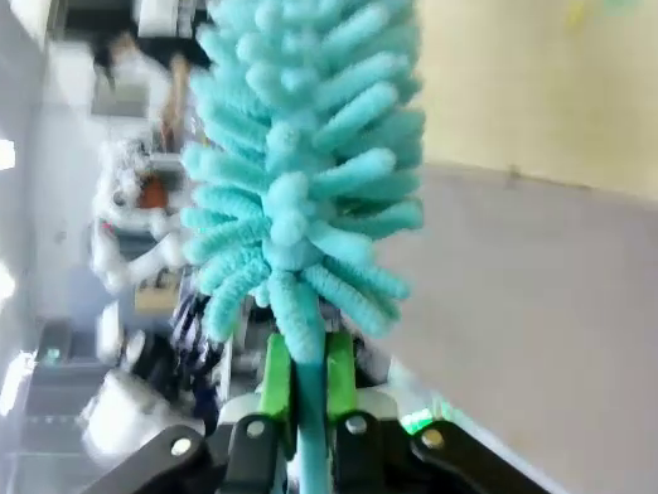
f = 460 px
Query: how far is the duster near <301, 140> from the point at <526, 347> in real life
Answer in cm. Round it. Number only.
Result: 63
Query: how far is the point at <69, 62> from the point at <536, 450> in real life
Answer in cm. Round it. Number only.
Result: 626
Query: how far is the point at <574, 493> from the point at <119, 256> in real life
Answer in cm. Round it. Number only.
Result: 210
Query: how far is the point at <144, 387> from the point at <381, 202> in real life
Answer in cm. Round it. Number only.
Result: 55
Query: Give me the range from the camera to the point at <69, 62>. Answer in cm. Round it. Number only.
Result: 489
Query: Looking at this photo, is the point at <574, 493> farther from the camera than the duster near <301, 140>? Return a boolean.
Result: True
